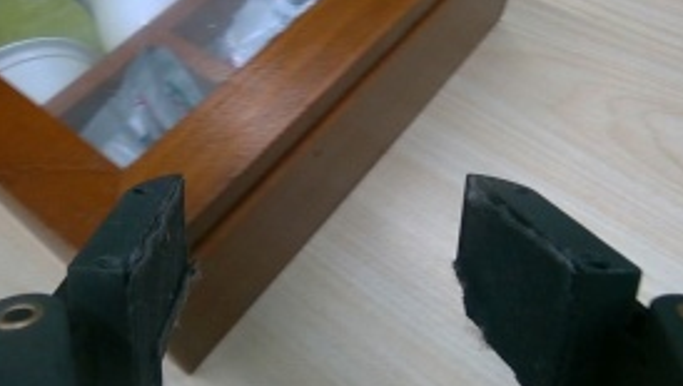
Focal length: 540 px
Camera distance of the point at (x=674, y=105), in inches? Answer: About 8.6 inches.
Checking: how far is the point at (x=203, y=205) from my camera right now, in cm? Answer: The point at (x=203, y=205) sits about 11.5 centimeters away.
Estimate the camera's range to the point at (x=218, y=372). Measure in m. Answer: 0.157 meters from the camera.
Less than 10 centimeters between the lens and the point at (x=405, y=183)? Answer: no
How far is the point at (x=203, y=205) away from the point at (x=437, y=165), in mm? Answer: 106 millimeters
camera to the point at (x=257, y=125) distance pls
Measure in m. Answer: Its depth is about 0.127 meters.
